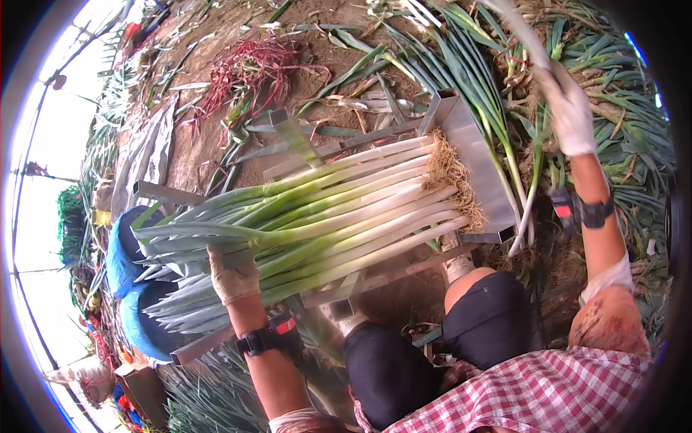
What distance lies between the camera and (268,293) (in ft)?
1.315

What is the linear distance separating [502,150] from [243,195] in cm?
75.8

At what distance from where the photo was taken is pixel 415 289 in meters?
0.611

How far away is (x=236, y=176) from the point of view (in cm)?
68.5

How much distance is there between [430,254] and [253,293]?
490 mm

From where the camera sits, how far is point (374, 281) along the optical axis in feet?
1.434

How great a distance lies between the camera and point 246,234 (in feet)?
1.056

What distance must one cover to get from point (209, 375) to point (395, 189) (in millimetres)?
1090

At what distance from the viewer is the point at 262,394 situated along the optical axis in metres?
0.240

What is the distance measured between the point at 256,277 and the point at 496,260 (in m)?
0.666

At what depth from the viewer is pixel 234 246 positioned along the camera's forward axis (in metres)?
0.323

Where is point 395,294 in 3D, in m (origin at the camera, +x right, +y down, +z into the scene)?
(0.142, 0.202, 0.617)

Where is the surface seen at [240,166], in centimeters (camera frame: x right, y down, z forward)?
(-36.5, -20.3, 68.4)

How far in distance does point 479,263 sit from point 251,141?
2.780 ft

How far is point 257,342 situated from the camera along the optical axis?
27.3 centimetres

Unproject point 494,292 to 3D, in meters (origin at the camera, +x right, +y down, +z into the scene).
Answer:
(0.167, 0.076, 0.201)

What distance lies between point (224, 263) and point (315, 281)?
0.583 feet

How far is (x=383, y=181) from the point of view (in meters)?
0.428
